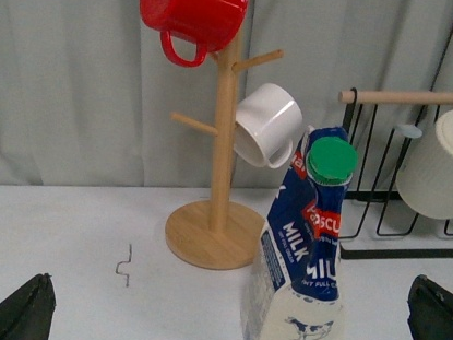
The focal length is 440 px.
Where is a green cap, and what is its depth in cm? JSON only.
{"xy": [332, 157], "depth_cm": 28.3}
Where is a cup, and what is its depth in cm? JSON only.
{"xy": [269, 115], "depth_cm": 47.0}
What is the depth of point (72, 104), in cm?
54.1
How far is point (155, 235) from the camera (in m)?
0.543
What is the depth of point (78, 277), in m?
0.479
